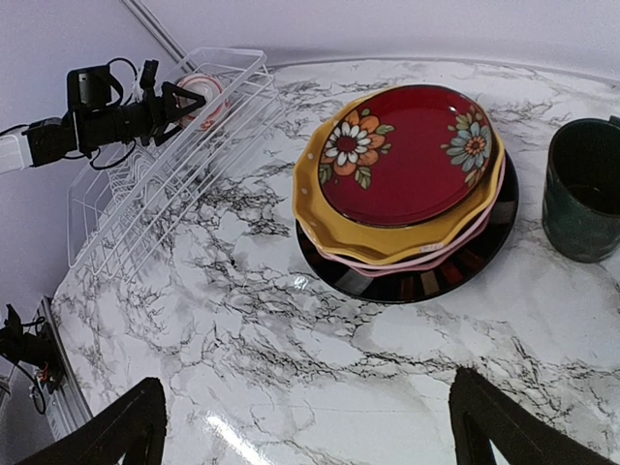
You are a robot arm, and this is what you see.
[request] If the dark teal mug at (582,186) were knocked straight sideways toward the closer of the photo's left and right edges, which edge would it head for, left or right?
[reply] Right.
[request] Turning the photo upside down by flipping it top to bottom, on which side would the rack at (121,205) appear, left or right?
[reply] Left.
